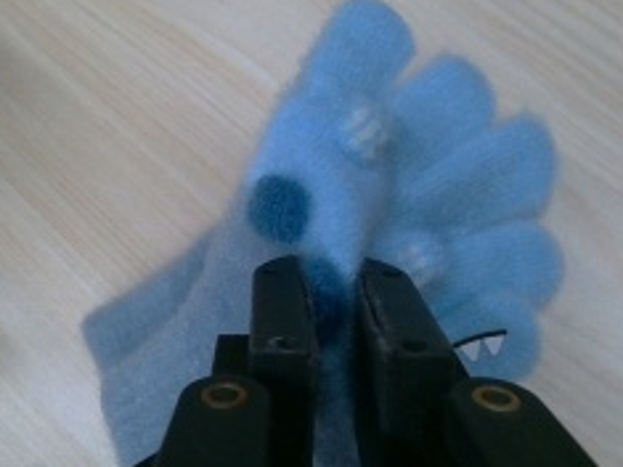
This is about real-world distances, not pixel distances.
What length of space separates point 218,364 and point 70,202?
12.8 centimetres

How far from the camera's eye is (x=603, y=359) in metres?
0.164

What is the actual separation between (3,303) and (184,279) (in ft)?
0.194

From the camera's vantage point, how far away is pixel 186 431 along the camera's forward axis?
0.188 feet

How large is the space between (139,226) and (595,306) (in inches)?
5.35

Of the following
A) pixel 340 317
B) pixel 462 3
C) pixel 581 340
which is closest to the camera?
pixel 340 317

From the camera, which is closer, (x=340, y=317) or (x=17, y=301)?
(x=340, y=317)

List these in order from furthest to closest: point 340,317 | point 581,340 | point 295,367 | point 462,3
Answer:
point 462,3 > point 581,340 > point 340,317 > point 295,367

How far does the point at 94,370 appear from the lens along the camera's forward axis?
0.168 metres

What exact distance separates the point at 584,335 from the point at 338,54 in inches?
4.46

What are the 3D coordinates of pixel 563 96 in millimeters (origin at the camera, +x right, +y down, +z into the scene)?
(76, -41, 182)

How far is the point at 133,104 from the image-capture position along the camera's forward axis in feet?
0.616

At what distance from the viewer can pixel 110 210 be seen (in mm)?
180

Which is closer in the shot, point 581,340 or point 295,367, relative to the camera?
point 295,367

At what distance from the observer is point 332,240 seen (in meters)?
0.087

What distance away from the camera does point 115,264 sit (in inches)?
6.90

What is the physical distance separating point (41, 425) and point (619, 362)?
0.167 metres

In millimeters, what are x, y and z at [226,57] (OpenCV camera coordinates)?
(-28, -58, 190)

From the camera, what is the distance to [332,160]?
3.55 inches

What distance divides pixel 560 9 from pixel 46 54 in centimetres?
16.9

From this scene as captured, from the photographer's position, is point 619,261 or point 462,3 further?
point 462,3

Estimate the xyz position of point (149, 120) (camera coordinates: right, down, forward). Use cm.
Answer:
(-5.3, -3.7, 18.6)

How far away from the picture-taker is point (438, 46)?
18.8cm
